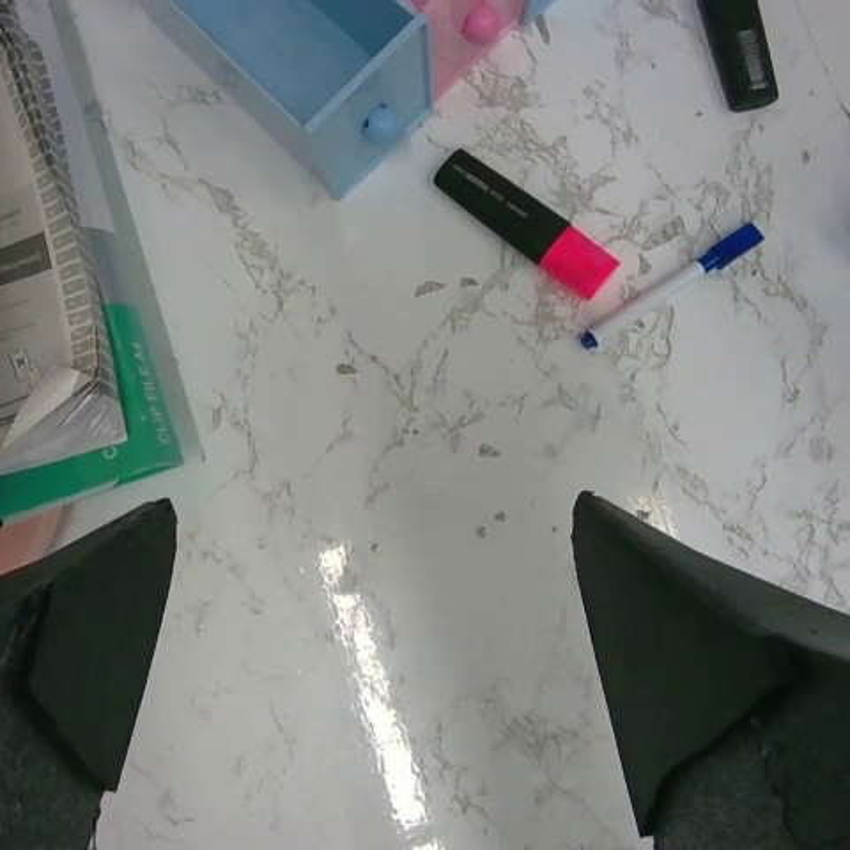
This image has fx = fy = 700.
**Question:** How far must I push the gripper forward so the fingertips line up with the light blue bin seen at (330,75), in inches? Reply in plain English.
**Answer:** Looking down the gripper's axis, the fingertips are behind the light blue bin seen at (330,75) by 12.5 inches.

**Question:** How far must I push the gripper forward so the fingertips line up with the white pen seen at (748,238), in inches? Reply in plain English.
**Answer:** Looking down the gripper's axis, the fingertips are behind the white pen seen at (748,238) by 8.5 inches.

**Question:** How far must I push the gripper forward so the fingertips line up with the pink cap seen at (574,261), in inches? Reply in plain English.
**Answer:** Looking down the gripper's axis, the fingertips are behind the pink cap seen at (574,261) by 8.1 inches.

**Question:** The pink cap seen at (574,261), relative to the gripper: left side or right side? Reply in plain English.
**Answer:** The lateral correction needed for the pink cap seen at (574,261) is to the right.

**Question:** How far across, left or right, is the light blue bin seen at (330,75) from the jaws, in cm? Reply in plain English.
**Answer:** Measured left/right from the fingertips, the light blue bin seen at (330,75) sits 2.5 centimeters left.

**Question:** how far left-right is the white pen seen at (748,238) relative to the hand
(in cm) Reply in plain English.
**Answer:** The left/right gap between the gripper fingers and the white pen seen at (748,238) measures 18.9 centimeters right.

